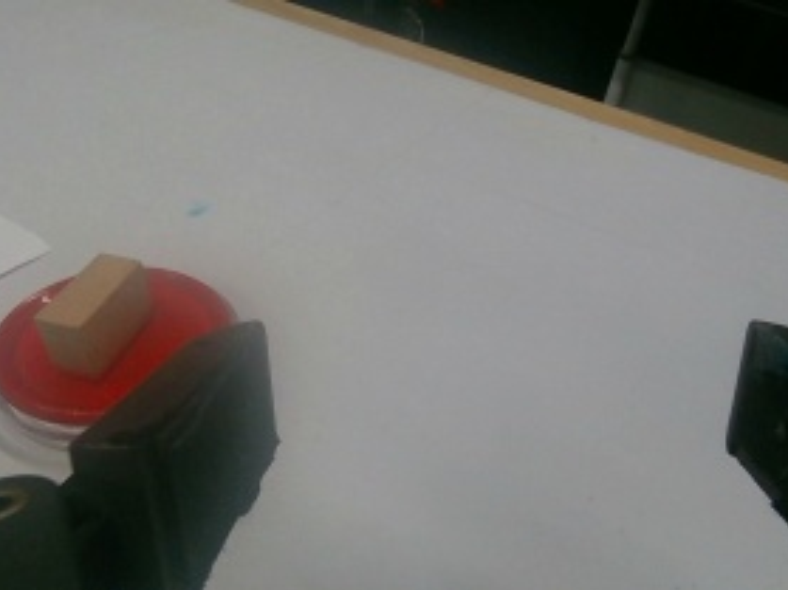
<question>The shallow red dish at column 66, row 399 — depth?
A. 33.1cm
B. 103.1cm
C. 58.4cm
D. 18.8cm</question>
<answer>D.</answer>
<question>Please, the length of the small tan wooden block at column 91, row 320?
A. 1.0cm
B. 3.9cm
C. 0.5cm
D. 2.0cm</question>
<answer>B.</answer>
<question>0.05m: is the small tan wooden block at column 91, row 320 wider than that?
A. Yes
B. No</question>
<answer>B.</answer>
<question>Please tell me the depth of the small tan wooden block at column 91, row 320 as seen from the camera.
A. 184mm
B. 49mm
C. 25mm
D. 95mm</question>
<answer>A.</answer>
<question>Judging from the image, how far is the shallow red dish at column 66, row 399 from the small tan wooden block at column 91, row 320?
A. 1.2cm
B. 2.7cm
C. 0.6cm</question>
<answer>B.</answer>
